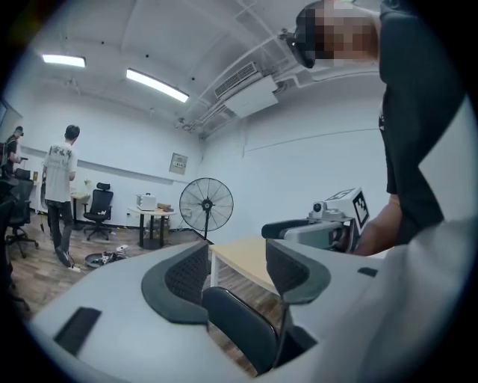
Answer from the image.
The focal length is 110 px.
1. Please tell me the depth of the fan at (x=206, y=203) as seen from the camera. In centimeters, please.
roughly 164.5 cm
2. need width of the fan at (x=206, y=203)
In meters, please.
roughly 0.797 m
